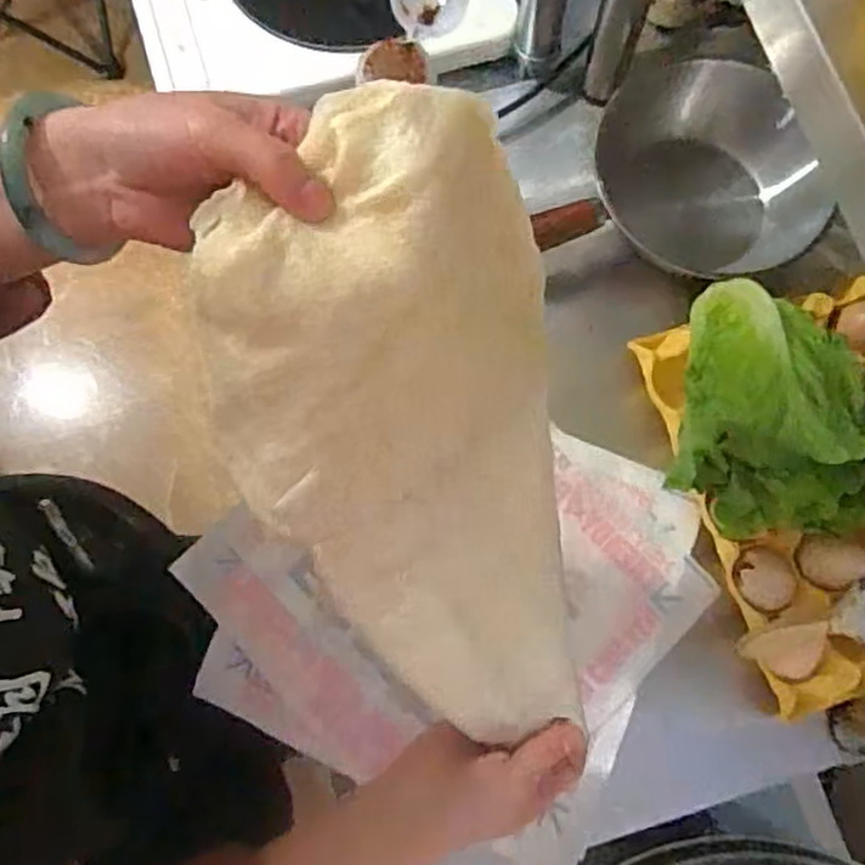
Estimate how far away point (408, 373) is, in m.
0.342
